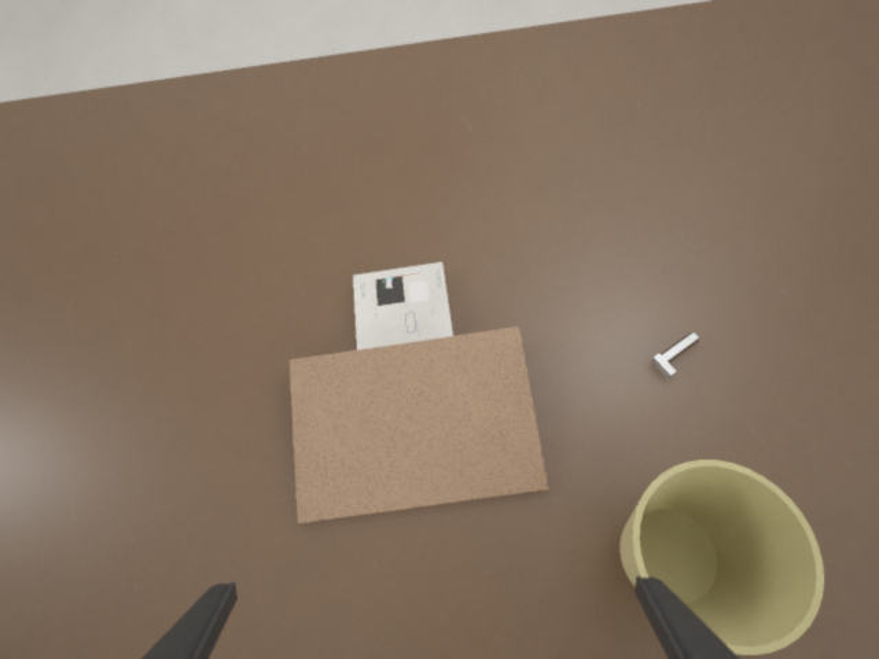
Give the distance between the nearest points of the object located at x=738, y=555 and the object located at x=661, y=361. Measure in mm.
around 81 millimeters
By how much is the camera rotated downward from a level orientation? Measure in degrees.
around 64°
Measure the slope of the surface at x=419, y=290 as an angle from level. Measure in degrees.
around 0°
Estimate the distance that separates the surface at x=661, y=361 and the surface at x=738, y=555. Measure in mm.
around 123 millimeters
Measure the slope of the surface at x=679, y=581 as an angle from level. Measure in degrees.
around 0°
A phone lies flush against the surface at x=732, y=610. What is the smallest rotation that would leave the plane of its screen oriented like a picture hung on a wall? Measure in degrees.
around 9°
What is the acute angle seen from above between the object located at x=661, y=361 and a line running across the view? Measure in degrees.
around 34°
